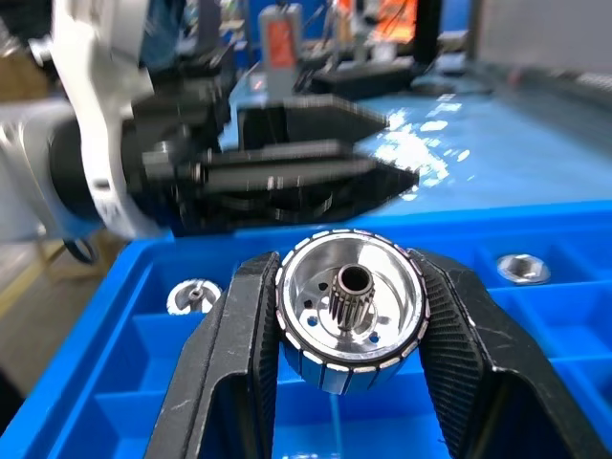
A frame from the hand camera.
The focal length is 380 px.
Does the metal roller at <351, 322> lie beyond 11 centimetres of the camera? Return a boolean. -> False
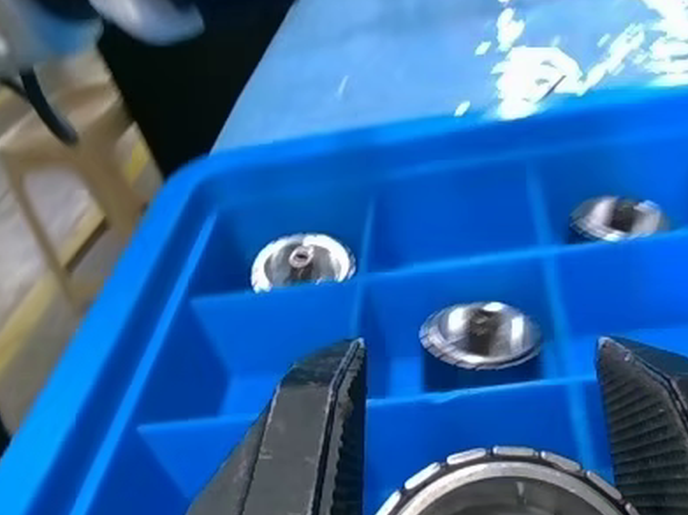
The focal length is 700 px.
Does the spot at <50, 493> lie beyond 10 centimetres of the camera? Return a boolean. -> True
